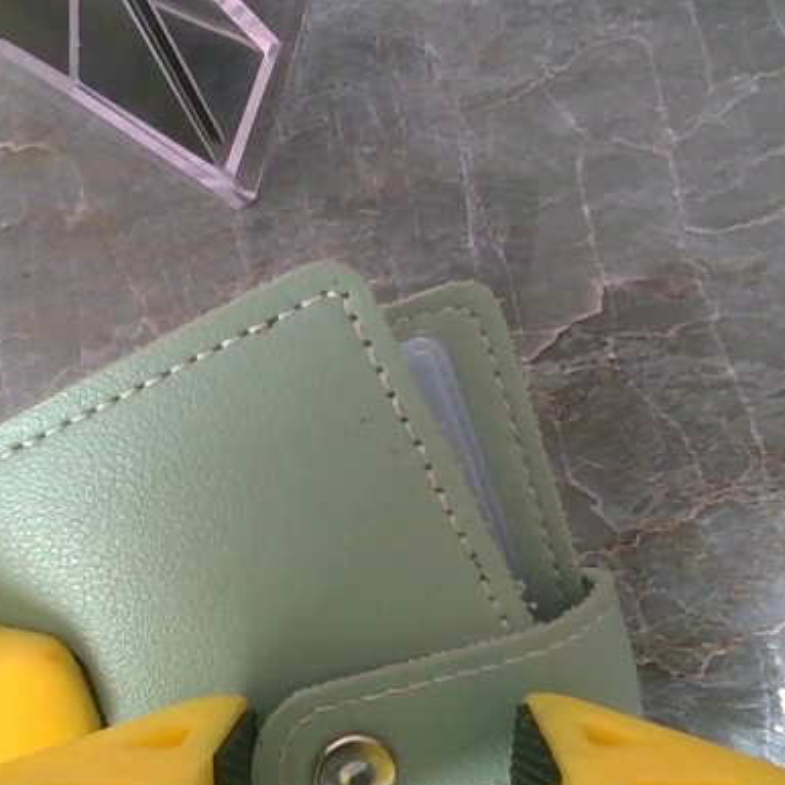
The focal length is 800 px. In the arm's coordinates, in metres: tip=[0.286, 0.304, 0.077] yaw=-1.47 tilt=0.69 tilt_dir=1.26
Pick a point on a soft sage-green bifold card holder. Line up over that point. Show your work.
Soft sage-green bifold card holder: at (291, 509)
Where the gripper would land: (387, 729)
Gap right in the image ≈ -0.005 m
Gap up in the image ≈ 0.028 m
Image right, in the arm's axes = (cos(yaw), sin(yaw)) = (cos(-1.47), sin(-1.47)) = (0.101, -0.995)
Image up, in the arm's axes = (-sin(yaw), cos(yaw)) = (0.995, 0.101)
Move = gap right × image right + gap up × image up = -0.005 × (0.101, -0.995) + 0.028 × (0.995, 0.101) = (0.027, 0.008) m
Target = tip + move = (0.286, 0.304) + (0.027, 0.008) = (0.313, 0.312) m
Distance to move = √(0.027² + 0.008²) = 0.028 m
Already lined up (within 0.02 m)? 0.028 ≥ 0.02, so no
